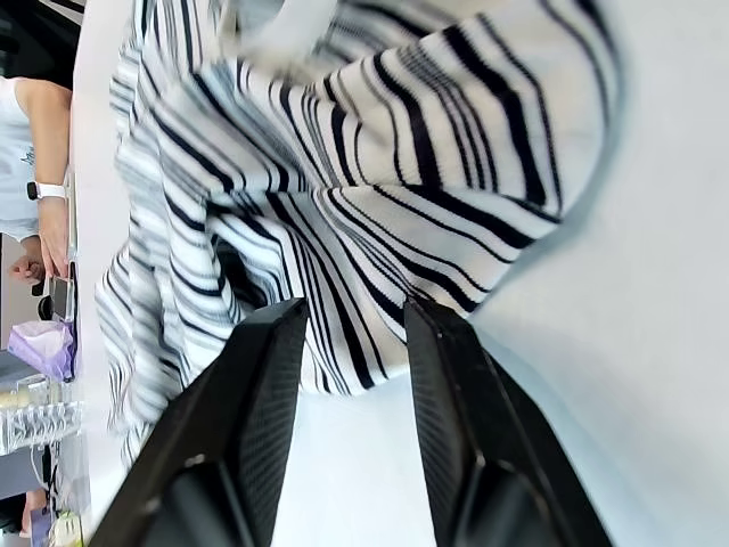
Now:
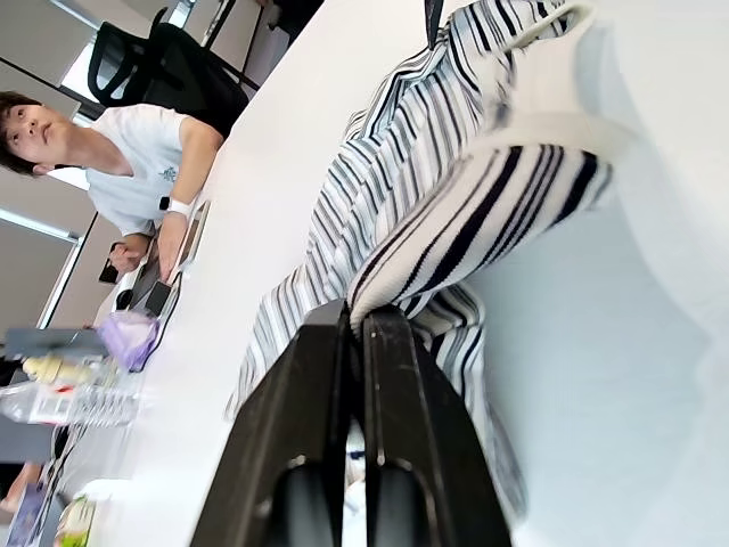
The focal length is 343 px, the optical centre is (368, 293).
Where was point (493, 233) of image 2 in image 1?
moved
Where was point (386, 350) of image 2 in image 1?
on the gripper
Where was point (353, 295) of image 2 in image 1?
moved
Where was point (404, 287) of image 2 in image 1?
moved
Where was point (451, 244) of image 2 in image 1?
moved
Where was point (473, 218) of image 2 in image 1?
moved
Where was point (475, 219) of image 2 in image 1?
moved
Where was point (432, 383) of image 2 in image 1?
on the gripper
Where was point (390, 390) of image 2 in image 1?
on the gripper
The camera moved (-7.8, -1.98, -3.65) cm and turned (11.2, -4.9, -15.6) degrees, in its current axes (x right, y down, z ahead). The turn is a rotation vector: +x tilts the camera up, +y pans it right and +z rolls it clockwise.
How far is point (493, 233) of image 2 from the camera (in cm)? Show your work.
Same point in image 1: it moved, so can't triangulate
Depth by eye ≈ 8.3 cm
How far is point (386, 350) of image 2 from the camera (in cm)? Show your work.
Same point in image 1: it moves with the camera, so can't triangulate
Depth by eye ≈ 6.9 cm
